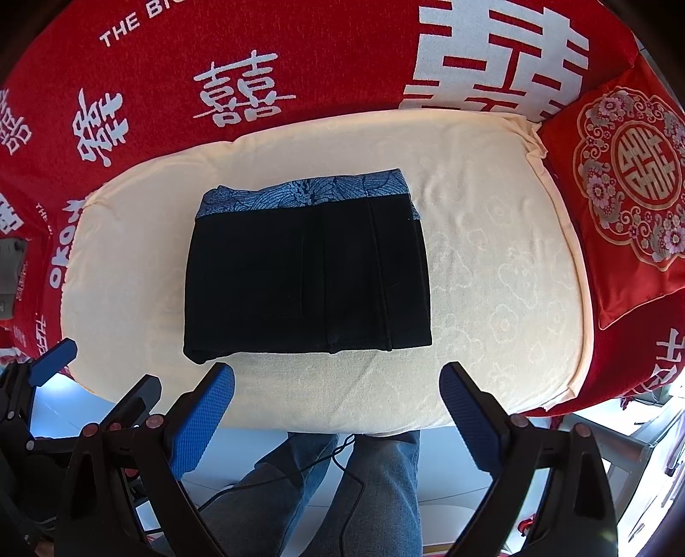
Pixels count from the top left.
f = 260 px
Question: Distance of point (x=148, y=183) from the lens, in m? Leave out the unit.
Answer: 0.433

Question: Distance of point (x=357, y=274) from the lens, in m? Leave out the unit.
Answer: 0.262

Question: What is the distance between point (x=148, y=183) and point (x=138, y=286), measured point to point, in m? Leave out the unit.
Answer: 0.236

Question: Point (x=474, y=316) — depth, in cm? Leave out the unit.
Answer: 30.6

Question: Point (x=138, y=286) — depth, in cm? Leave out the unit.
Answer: 38.7

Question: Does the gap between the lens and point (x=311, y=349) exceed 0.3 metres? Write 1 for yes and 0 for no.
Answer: 0

